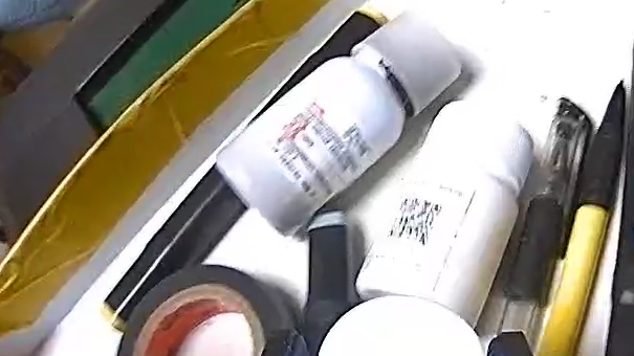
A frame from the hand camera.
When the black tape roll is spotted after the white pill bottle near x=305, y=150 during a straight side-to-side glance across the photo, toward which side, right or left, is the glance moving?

left

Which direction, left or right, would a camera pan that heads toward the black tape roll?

left

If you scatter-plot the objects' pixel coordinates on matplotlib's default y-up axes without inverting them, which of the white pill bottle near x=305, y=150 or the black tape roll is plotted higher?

the black tape roll

